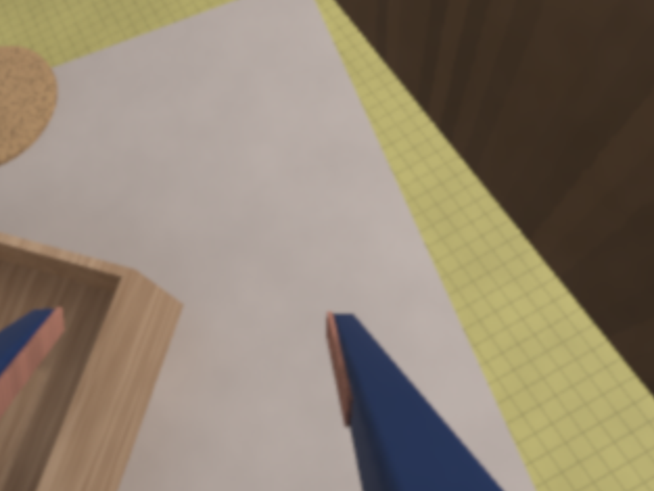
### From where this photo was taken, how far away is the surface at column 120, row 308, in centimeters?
22.2 centimeters

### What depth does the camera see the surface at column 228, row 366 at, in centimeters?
28.0 centimeters

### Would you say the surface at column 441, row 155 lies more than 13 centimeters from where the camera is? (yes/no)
yes

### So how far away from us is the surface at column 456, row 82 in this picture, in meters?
1.043 meters

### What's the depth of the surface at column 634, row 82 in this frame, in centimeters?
66.8 centimeters

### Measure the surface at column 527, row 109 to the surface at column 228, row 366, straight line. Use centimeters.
76.1 centimeters

